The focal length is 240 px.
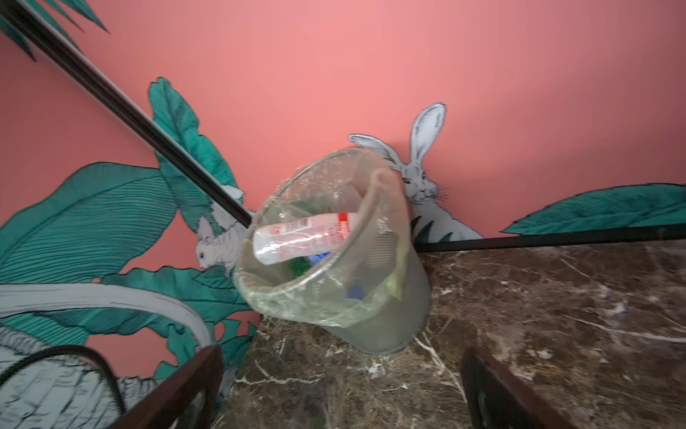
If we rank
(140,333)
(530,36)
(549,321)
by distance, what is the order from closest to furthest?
(530,36)
(549,321)
(140,333)

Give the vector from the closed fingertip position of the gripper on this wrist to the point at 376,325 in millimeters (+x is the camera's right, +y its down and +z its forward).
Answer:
(58, 99, 279)

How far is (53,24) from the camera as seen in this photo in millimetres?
470

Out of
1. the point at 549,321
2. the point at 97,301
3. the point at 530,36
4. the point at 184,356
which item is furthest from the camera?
the point at 184,356

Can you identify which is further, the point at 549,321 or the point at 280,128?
the point at 280,128

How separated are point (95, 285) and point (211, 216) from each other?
0.913 ft

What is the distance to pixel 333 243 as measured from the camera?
0.349 metres

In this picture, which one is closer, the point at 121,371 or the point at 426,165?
the point at 426,165

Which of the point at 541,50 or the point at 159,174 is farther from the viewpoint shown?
the point at 159,174

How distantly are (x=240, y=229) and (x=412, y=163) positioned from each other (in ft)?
1.852

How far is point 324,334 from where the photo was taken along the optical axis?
563mm

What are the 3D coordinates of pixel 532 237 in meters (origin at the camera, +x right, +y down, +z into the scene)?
(0.364, 0.026, 0.453)

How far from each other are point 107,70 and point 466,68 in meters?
0.703

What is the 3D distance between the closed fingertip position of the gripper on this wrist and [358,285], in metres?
0.196

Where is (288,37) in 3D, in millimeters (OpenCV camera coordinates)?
(-76, -259, 358)

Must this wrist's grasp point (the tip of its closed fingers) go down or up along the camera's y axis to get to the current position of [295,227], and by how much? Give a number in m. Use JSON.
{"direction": "up", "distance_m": 0.043}

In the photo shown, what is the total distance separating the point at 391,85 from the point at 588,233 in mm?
408

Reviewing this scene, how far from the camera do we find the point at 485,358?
0.265 feet

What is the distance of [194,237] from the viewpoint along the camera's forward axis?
65.4 cm

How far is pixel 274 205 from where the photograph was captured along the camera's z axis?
0.461 m

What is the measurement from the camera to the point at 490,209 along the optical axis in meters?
0.458

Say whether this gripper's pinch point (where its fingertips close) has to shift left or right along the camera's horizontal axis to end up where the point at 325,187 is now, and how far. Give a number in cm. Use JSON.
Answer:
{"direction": "left", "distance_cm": 2.7}

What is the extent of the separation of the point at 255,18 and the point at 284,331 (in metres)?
0.622

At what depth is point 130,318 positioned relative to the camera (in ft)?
1.740

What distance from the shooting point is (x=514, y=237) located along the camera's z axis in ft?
1.554

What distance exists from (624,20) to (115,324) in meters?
0.897

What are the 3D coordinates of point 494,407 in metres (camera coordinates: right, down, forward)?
(0.047, 0.053, 0.074)
